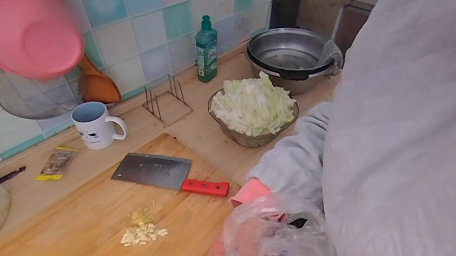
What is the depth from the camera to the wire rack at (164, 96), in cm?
75.4
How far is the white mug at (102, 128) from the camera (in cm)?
65.1
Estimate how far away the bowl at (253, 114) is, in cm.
67.8
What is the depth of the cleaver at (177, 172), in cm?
58.3
